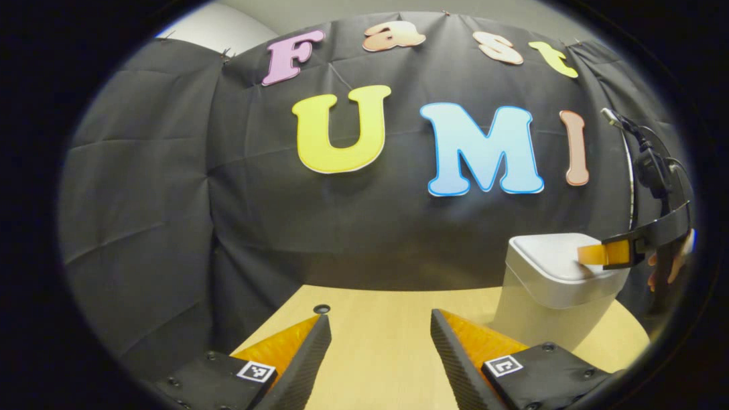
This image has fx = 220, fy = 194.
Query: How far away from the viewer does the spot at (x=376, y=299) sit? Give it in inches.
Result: Approximately 25.8 in.
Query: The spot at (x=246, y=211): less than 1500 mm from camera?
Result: yes
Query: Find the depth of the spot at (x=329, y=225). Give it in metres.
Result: It's roughly 0.708 m from the lens.
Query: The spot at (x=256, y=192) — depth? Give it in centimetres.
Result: About 75.2 cm from the camera.
